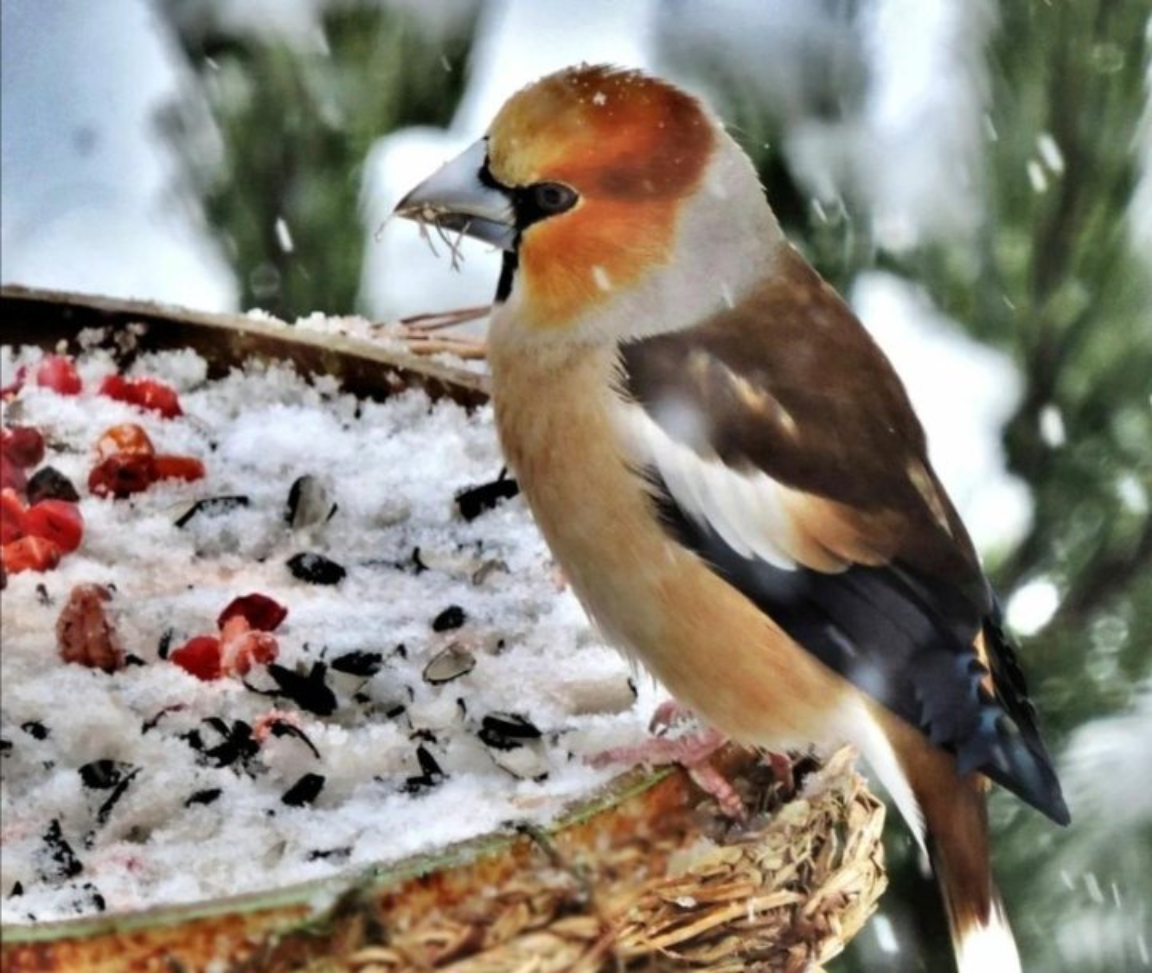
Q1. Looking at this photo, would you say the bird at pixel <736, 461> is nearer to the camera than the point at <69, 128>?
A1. Yes.

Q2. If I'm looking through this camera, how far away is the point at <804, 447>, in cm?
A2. About 39.3 centimetres.

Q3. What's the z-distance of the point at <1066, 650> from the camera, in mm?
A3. About 486 millimetres.

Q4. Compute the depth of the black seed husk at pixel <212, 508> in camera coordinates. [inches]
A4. About 17.6 inches.

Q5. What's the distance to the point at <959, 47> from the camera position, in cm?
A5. About 45.6 centimetres.

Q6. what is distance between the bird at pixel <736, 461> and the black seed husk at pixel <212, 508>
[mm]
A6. About 101 millimetres.

